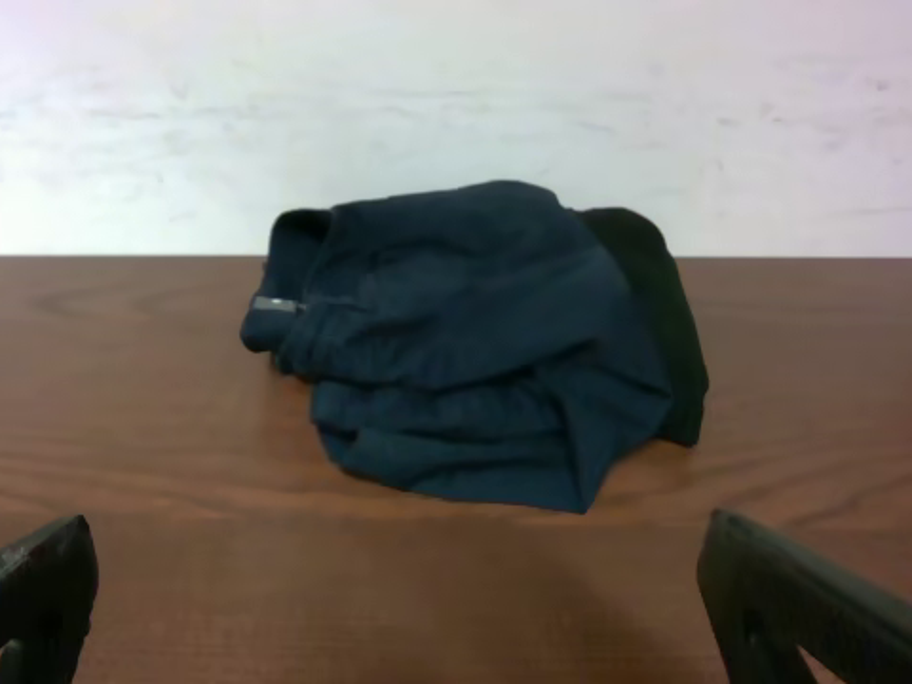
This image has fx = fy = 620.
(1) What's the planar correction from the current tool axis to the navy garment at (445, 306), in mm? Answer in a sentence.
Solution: It's 32 mm to the right and 74 mm down in the gripper's frame.
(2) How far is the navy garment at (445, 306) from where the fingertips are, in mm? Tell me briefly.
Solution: About 307 mm from the navy garment at (445, 306).
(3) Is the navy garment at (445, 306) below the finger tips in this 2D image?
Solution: No.
